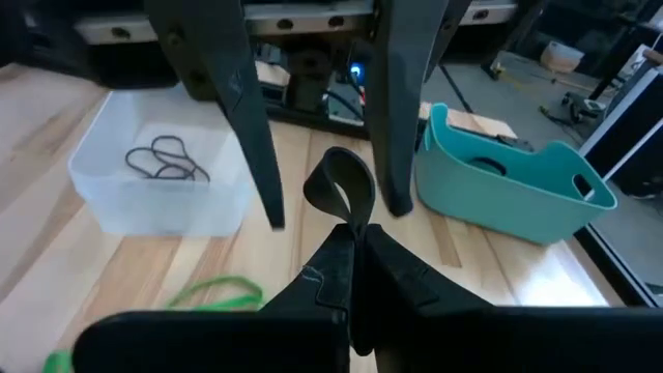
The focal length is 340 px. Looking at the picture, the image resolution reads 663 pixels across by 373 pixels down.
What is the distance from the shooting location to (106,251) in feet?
0.827

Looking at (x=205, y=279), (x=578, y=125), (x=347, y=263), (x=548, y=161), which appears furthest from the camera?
(x=578, y=125)

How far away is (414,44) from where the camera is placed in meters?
0.109

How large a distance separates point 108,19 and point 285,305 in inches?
4.62

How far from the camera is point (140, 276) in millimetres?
244

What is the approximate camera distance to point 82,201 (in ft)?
0.920

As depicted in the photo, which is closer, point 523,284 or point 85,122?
point 523,284

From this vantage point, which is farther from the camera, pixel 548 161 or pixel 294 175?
pixel 548 161

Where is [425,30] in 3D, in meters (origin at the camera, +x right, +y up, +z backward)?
(0.031, 0.050, -0.108)

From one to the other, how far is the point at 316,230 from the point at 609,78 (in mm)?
4523

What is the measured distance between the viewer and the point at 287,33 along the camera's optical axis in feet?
0.416

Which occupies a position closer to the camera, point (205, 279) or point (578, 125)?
point (205, 279)

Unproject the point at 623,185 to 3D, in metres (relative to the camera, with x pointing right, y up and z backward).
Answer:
(2.170, -0.012, -2.461)

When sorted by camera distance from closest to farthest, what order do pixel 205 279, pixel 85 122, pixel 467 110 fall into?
1. pixel 205 279
2. pixel 85 122
3. pixel 467 110

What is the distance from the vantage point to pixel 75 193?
285 millimetres

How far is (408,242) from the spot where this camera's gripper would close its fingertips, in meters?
0.246

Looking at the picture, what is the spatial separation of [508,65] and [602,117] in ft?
4.780

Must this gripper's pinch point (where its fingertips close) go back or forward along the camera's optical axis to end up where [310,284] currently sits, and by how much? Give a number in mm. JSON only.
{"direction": "back", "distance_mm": 43}

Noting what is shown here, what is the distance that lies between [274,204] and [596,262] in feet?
1.455

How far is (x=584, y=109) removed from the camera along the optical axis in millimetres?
3362

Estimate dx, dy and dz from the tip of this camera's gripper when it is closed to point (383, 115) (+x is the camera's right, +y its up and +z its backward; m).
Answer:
(0.007, 0.041, -0.003)

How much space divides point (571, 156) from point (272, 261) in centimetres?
39.7

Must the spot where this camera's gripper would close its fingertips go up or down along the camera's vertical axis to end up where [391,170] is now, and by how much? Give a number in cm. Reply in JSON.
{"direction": "up", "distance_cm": 2.3}

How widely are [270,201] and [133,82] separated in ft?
0.302

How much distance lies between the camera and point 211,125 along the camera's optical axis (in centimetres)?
40.2

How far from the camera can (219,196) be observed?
0.257 meters

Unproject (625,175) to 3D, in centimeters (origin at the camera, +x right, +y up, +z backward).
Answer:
(217.5, 6.5, -245.0)
